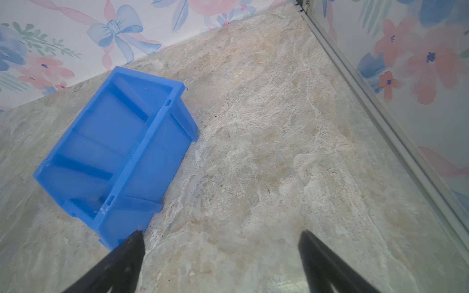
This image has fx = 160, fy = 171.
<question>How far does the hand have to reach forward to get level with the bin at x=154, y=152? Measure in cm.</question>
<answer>15 centimeters along the approach axis.</answer>
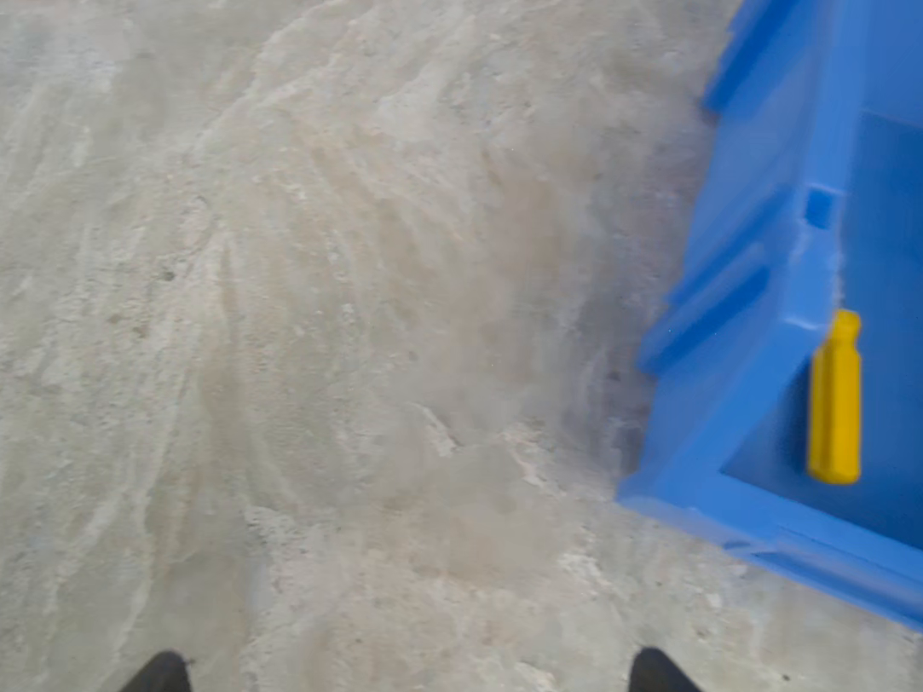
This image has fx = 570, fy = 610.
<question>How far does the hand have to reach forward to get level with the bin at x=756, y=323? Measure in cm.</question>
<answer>7 centimeters along the approach axis.</answer>
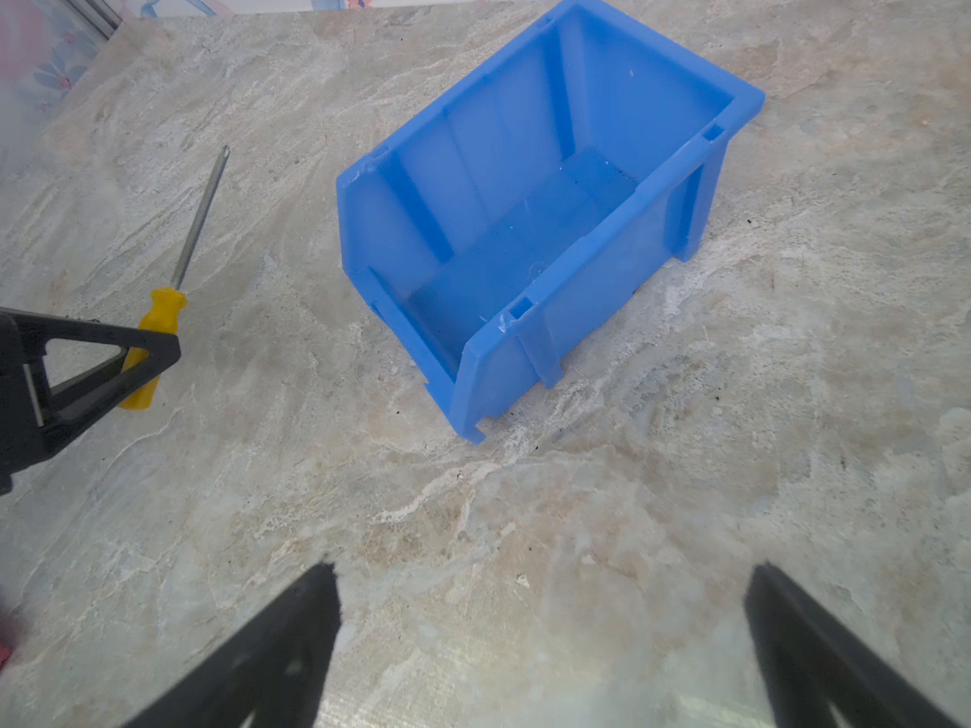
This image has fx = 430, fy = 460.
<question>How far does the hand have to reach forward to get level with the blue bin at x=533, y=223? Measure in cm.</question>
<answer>30 centimeters along the approach axis.</answer>
